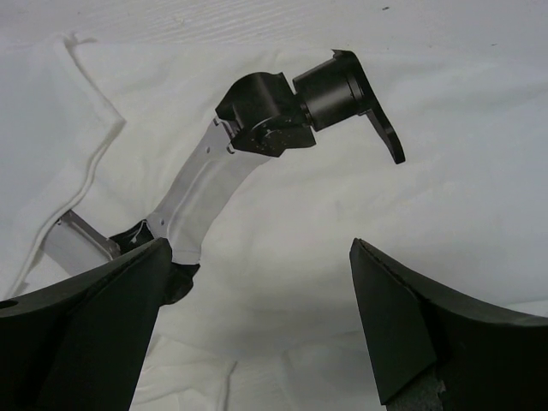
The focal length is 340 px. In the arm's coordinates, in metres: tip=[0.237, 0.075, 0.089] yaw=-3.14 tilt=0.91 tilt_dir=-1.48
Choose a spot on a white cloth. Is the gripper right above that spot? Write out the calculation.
White cloth: at (60, 124)
Where the gripper would land: (278, 236)
Offset right in the image ~ -0.159 m
Offset up in the image ~ 0.078 m
Image right, in the arm's axes = (cos(yaw), sin(yaw)) = (cos(-3.14), sin(-3.14)) = (-1.000, -0.002)
Image up, in the arm's axes = (-sin(yaw), cos(yaw)) = (0.002, -1.000)
Move = offset right * image right + offset up * image up = -0.159 * (-1.000, -0.002) + 0.078 * (0.002, -1.000) = (0.159, -0.078) m
Target = tip + move = (0.237, 0.075) + (0.159, -0.078) = (0.396, -0.003) m
Distance to move = sqrt(0.159**2 + (-0.078)**2) = 0.177 m
Lined up (within 0.02 m)? 0.177 >= 0.02, so no
